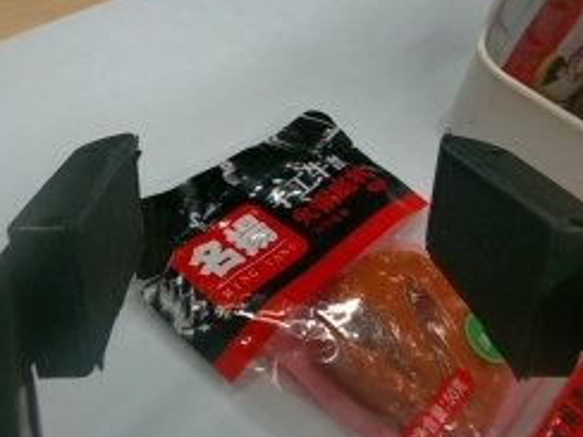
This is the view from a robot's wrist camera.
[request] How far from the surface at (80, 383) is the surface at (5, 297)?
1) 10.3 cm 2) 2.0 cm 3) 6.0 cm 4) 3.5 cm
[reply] 1) 10.3 cm
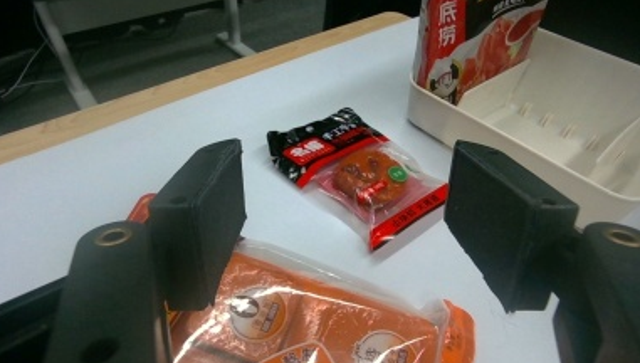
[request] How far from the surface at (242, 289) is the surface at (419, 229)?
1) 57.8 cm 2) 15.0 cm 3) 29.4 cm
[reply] 2) 15.0 cm
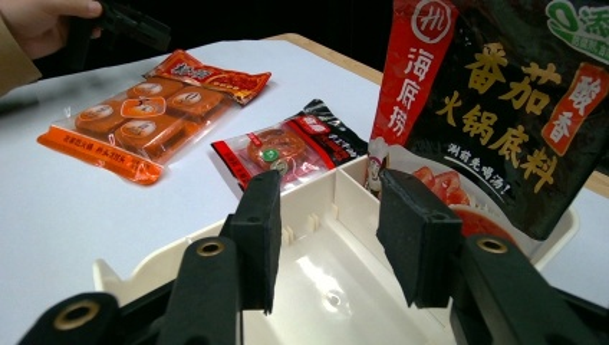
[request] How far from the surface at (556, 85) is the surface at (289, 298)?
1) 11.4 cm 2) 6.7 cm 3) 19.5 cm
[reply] 3) 19.5 cm
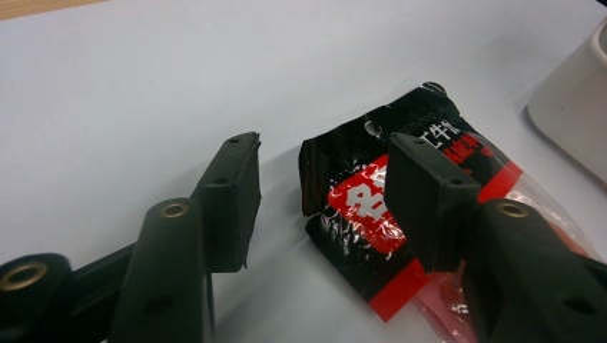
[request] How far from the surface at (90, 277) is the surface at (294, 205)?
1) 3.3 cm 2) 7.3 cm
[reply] 2) 7.3 cm
